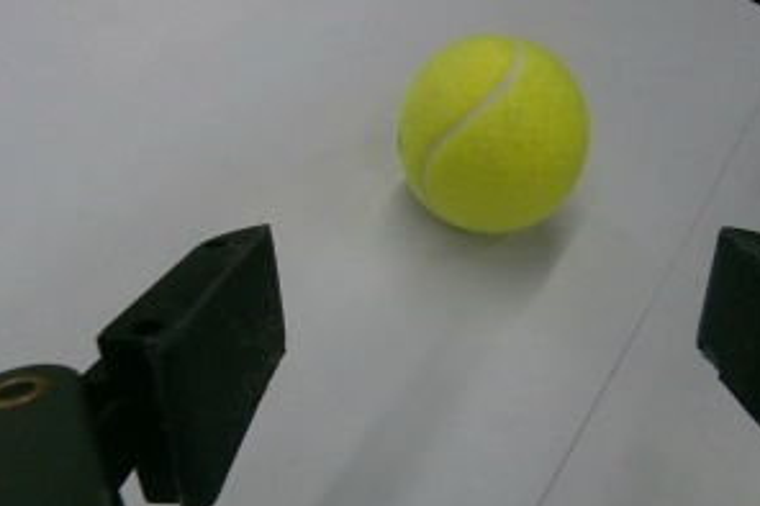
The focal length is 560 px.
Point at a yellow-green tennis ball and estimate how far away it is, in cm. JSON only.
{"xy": [491, 116], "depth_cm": 16.9}
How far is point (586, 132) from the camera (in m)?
0.188
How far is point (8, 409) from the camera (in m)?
0.064
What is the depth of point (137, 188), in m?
0.200
